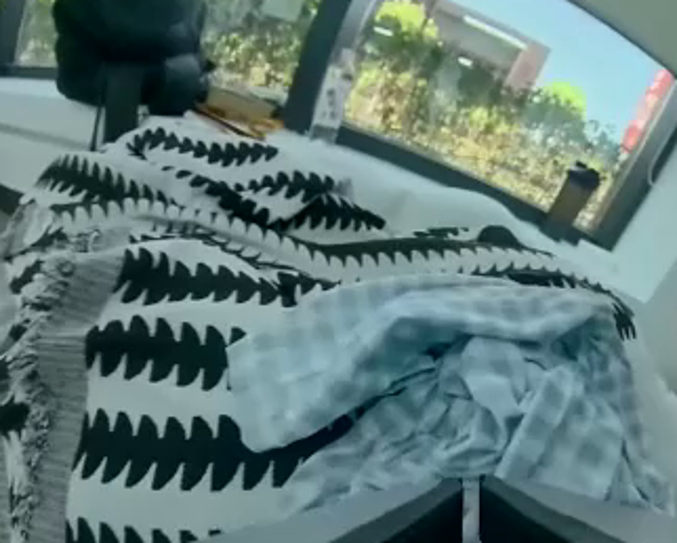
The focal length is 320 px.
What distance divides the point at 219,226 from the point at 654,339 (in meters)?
0.88

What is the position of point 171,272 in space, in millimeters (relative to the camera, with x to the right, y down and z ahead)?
(-127, -2, 251)

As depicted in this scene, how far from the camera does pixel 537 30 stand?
617mm

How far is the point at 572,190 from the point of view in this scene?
637 millimetres

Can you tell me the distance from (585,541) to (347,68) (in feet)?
2.78

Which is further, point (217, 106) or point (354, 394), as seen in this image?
point (217, 106)

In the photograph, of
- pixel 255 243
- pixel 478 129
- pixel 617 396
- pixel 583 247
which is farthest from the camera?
pixel 478 129

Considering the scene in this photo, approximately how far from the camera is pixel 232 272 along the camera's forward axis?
273mm

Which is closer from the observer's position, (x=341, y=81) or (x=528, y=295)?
(x=528, y=295)

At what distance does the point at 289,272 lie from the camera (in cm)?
30.3

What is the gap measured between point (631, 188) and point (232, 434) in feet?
3.30

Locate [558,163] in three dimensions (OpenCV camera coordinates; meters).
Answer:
(0.569, -0.326, 0.724)

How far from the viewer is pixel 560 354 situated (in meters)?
0.15

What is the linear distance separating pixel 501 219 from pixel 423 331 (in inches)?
12.99

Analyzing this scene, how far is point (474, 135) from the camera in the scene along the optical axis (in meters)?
0.78

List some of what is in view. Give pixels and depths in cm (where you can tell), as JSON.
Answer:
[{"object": "blanket", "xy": [177, 310], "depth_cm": 23.2}, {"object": "shirt", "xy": [474, 360]}]

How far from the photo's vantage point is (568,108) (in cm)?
66.2

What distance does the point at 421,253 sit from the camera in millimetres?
322
